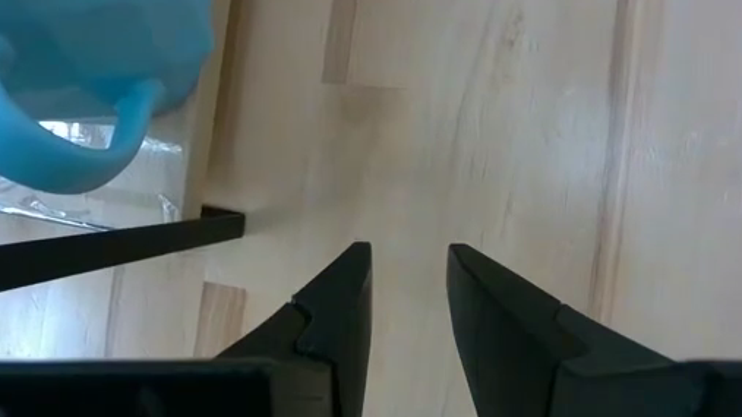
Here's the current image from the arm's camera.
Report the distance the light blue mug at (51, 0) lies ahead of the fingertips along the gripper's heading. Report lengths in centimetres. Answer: 1.5 centimetres.
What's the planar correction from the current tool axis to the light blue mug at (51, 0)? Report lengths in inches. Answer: Left by 3.2 inches and up by 2.3 inches.
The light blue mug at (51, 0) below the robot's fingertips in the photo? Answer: No.
